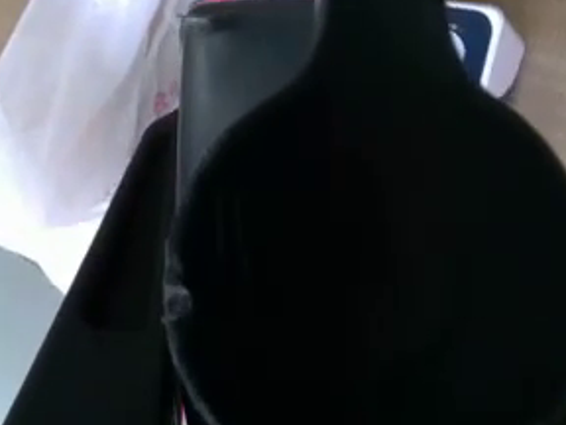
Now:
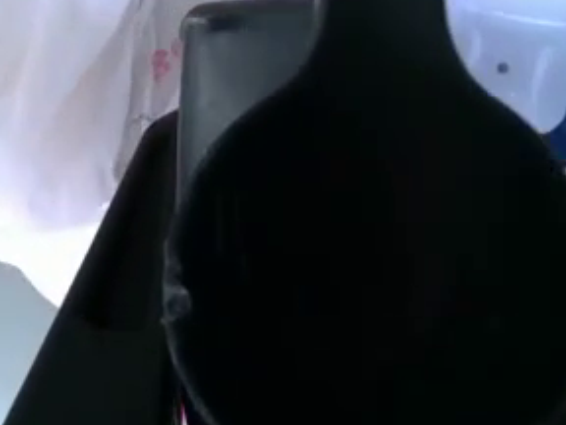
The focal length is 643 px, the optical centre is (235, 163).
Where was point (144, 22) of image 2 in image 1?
[148, 69]
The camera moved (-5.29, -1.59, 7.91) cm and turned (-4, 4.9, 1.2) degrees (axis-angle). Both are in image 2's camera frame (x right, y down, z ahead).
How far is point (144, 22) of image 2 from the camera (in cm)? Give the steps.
Same point in image 1: (148, 69)
Lens distortion: small
With the camera's turn undone = (148, 69) rotated by (4, -4.9, -1.2) degrees = (87, 23)
Shift in x = 87 - 144 = -57 px
Pixels from centre = 87 - 235 = -148 px
Depth = (focal length × move right - pixels from centre × move ahead) / shift = (643 × (-5.29) - (-148) × 7.91) / (-57) = (-3401.47 - (-1170.68)) / (-57) = -2230.79 / (-57) = 39.1 cm
